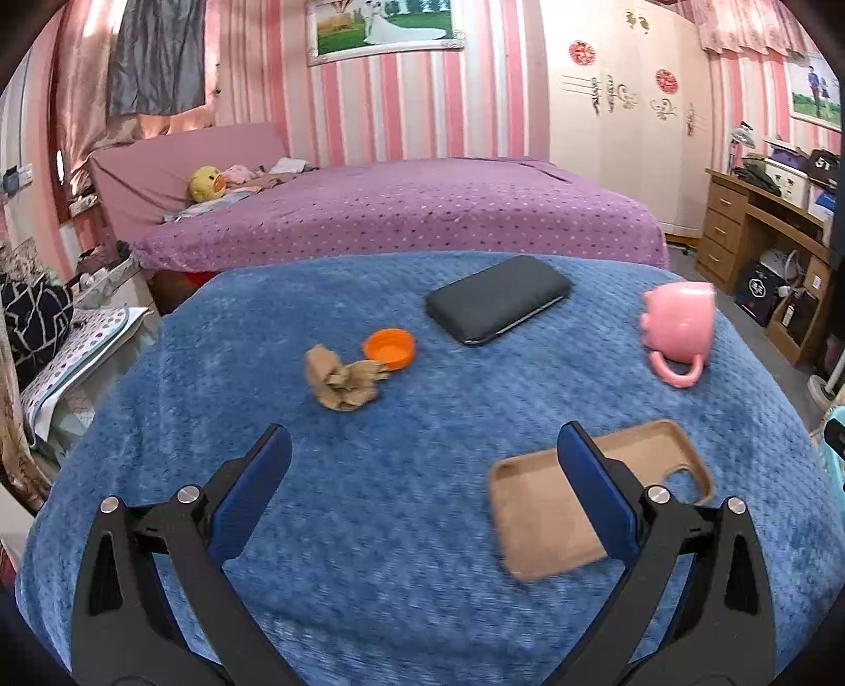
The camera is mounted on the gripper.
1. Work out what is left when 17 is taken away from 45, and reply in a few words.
28 is left.
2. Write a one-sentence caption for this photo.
A two-jawed gripper reaches over a blue blanket scattered with small items in a bedroom with pink striped walls.
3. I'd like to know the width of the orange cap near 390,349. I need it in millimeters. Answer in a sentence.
The orange cap near 390,349 has a width of 43 millimeters.
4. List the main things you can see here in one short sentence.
There is a pink mug, a dark rectangular case, an orange cap, a crumpled brown item and a tan phone case on a blue blanket, with a bed, a wardrobe and a desk behind.
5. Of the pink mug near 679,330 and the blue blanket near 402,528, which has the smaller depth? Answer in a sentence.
Of the two, the pink mug near 679,330 and the blue blanket near 402,528, the one nearest the camera is the blue blanket.
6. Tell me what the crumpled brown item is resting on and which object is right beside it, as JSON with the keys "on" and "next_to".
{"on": "blue blanket", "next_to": "orange cap"}
